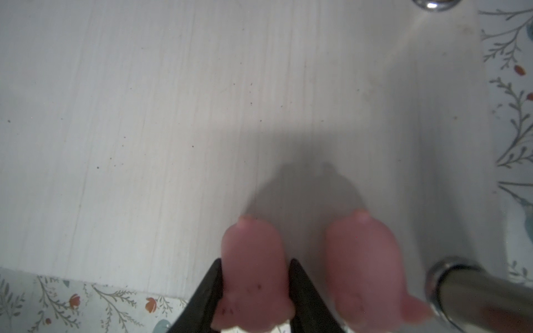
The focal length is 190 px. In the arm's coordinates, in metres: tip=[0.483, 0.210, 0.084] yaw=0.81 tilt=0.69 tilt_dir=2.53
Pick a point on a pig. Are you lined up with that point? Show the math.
Pig: at (253, 277)
Spot straight below the gripper: (254, 268)
Error right in the picture: about 0.001 m
Error up in the picture: about 0.003 m
Picture right, in the arm's axes = (cos(yaw), sin(yaw)) = (cos(0.81), sin(0.81)) = (0.689, 0.724)
Picture up, in the arm's axes = (-sin(yaw), cos(yaw)) = (-0.724, 0.689)
Move = error right * picture right + error up * picture up = 0.001 * (0.689, 0.724) + 0.003 * (-0.724, 0.689) = (-0.001, 0.003) m
Goal = tip + move = (0.483, 0.210) + (-0.001, 0.003) = (0.482, 0.213) m
Length of the move = sqrt((-0.001)^2 + 0.003^2) = 0.003 m
Lined up (within 0.02 m)? 0.003 < 0.02, so yes
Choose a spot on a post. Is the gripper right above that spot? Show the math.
Post: at (475, 294)
Spot straight below the gripper: (254, 268)
Error right in the picture: about 0.091 m
Error up in the picture: about -0.004 m
Picture right, in the arm's axes = (cos(yaw), sin(yaw)) = (cos(0.81), sin(0.81)) = (0.689, 0.724)
Picture up, in the arm's axes = (-sin(yaw), cos(yaw)) = (-0.724, 0.689)
Move = error right * picture right + error up * picture up = 0.091 * (0.689, 0.724) + (-0.004) * (-0.724, 0.689) = (0.066, 0.063) m
Goal = tip + move = (0.483, 0.210) + (0.066, 0.063) = (0.549, 0.273) m
Length of the move = sqrt(0.066^2 + 0.063^2) = 0.091 m
Lined up (within 0.02 m)? 0.091 >= 0.02, so no
